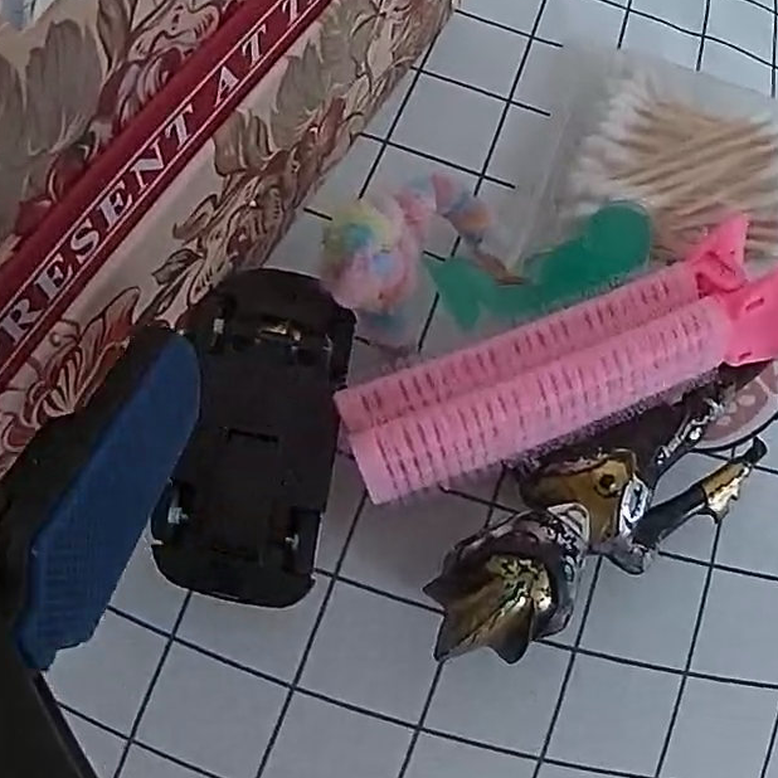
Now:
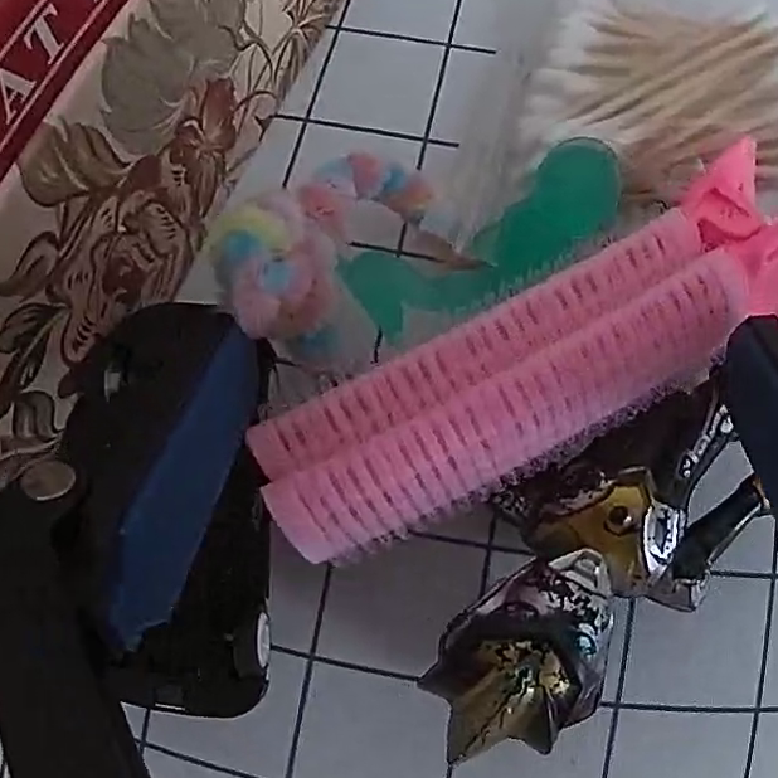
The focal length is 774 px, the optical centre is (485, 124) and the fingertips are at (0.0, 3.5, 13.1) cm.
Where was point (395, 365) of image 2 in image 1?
[462, 354]
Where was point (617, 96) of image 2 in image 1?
[649, 168]
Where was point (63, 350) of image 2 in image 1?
[189, 292]
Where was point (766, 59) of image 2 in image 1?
[765, 157]
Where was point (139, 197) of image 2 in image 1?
[268, 180]
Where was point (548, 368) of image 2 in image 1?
[574, 369]
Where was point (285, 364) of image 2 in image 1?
[357, 335]
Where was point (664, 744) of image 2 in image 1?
[607, 689]
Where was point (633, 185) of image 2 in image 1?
[655, 241]
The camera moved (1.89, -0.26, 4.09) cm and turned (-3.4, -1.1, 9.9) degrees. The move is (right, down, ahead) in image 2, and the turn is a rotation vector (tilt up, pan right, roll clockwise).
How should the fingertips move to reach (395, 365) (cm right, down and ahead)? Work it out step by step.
Match in image 1: (462, 354)
Lens distortion: small
Without the rotation = (462, 354) rotated by (3.4, 1.1, -9.9) degrees = (512, 304)
Disparity in x = 512 - 395 = 117 px
Pixels from centre = 512 - 485 = 27 px
Depth = (focal length * move right - pixels from centre * move ahead) / disparity = (774 * 1.89 - 27 * 4.09) / 117 = (1462.86 - 110.43) / 117 = 1352.43 / 117 = 11.6 cm
Right of the camera = (x - centre x) * depth / focal length = (395 - 485) * 11.6 / 774 = -1.3 cm
Down from the camera = (y - centre y) * depth / focal length = (365 - 124) * 11.6 / 774 = 3.6 cm
Offset = (right, down, depth) - fingertips = (-1.3, 3.6, 11.6) - (0.0, 3.5, 13.1) = (-1.3, 0.1, -1.5) cm
Would the fingertips close on that exact spot? yes
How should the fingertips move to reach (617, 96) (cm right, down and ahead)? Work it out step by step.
Match in image 1: (649, 168)
Lens distortion: small
Without the rotation = (649, 168) rotated by (3.4, 1.1, -9.9) degrees = (666, 92)
Disparity in x = 666 - 617 = 49 px
Pixels from centre = 666 - 485 = 181 px
Depth = (focal length * move right - pixels from centre * move ahead) / disparity = (774 * 1.89 - 181 * 4.09) / 49 = (1462.86 - 740.29) / 49 = 722.57 / 49 = 14.7 cm
Right of the camera = (x - centre x) * depth / focal length = (617 - 485) * 14.7 / 774 = 2.5 cm
Down from the camera = (y - centre y) * depth / focal length = (96 - 124) * 14.7 / 774 = -0.5 cm
Offset = (right, down, depth) - fingertips = (2.5, -0.5, 14.7) - (0.0, 3.5, 13.1) = (2.5, -4.0, 1.6) cm
Would the fingertips close on that exact spot? no
